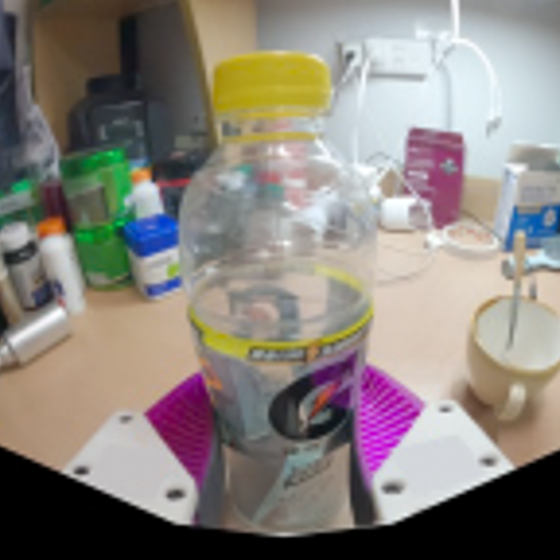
[request] Which of the two, the small containers seen at column 114, row 215 or the point at column 332, row 274, is further from the camera?
(A) the point at column 332, row 274 (B) the small containers seen at column 114, row 215
[reply] (B) the small containers seen at column 114, row 215
[request] Check whether the distance from the camera to the counter seen at column 83, row 379 exceeds 0.4 metres.
(A) Yes (B) No
[reply] (B) No
[request] Quick one: depth of the bottle seen at column 278, row 281?
(A) 0.142 metres (B) 0.077 metres
[reply] (B) 0.077 metres
[request] Quick one: depth of the point at column 138, row 134?
(A) 1.193 metres (B) 0.531 metres (C) 0.796 metres
[reply] (B) 0.531 metres
[request] For this image, determine the depth of the point at column 274, row 425.
(A) 0.037 metres (B) 0.023 metres (C) 0.059 metres (D) 0.096 metres
[reply] (D) 0.096 metres
[request] Distance of the point at column 110, row 379 from the lens?
(A) 0.918 metres (B) 0.284 metres (C) 1.650 metres (D) 0.511 metres
[reply] (B) 0.284 metres
[request] Check whether the distance from the camera to the point at column 36, row 118 is below 0.83 metres.
(A) Yes (B) No
[reply] (A) Yes
